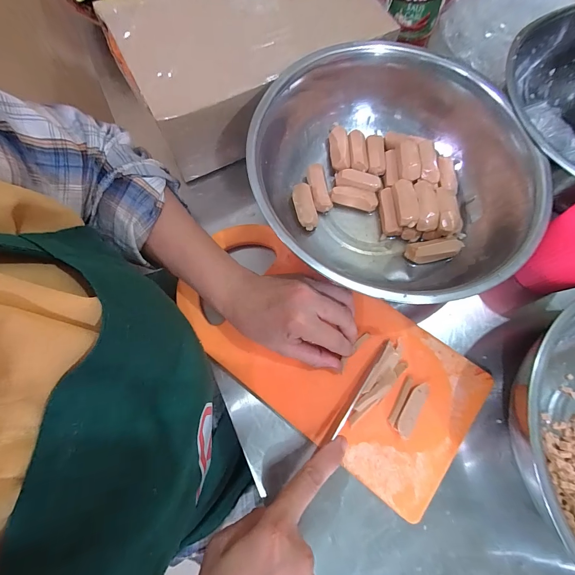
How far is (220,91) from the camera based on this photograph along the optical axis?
28.3 cm

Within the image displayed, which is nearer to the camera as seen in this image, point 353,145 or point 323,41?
point 323,41

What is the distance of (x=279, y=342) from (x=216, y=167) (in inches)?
8.44

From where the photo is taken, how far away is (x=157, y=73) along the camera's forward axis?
0.897 ft

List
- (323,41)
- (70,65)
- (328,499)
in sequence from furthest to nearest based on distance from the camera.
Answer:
(70,65) > (323,41) > (328,499)

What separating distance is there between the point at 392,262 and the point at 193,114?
23.8 cm

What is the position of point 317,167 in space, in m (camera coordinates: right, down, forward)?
(0.032, -0.127, 0.328)

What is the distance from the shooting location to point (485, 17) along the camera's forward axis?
389 millimetres

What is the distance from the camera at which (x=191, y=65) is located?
277mm

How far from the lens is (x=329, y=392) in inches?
11.06

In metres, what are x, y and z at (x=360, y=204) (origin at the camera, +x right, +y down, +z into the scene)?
(0.077, -0.088, 0.327)

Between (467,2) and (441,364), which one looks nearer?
(441,364)

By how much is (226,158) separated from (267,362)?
0.738 ft

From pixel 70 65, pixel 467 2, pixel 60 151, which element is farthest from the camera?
pixel 70 65

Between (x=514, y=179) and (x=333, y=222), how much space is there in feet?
0.58

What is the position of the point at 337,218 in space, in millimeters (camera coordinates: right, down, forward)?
(54, -74, 334)

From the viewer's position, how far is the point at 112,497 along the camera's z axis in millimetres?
161

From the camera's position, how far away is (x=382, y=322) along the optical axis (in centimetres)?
29.5

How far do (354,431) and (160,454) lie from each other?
0.523 ft

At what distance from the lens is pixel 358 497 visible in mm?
263

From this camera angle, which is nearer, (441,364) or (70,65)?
(441,364)

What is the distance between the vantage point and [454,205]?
30.4cm

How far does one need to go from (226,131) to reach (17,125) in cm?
16.3
